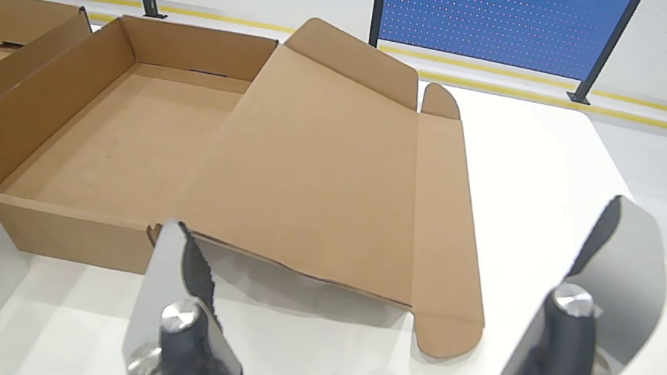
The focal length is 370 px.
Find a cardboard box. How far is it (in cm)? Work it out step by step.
Position in the image: (300, 154)
Edges: (6, 92), (470, 212)
Span in pixels = √((470 − 6)² + (212 − 92)²) = 479 px
Physical span ≈ 48.1 cm
Depth = focal length × physical span ÷ span in pixels = 370 × 48.1 ÷ 479 = 37.2 cm
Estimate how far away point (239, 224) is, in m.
0.277
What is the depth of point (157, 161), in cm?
37.7
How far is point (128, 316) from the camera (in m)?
0.268
